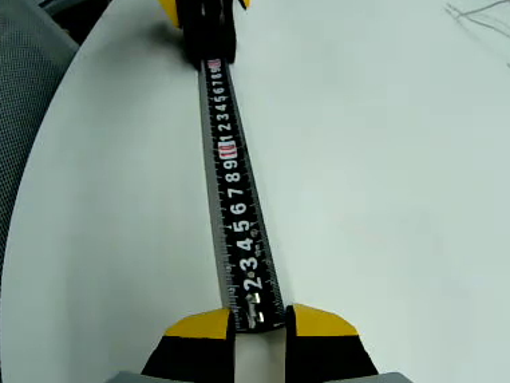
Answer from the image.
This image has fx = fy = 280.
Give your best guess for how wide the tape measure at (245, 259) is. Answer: approximately 2.7cm
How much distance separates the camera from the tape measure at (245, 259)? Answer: approximately 13.2cm
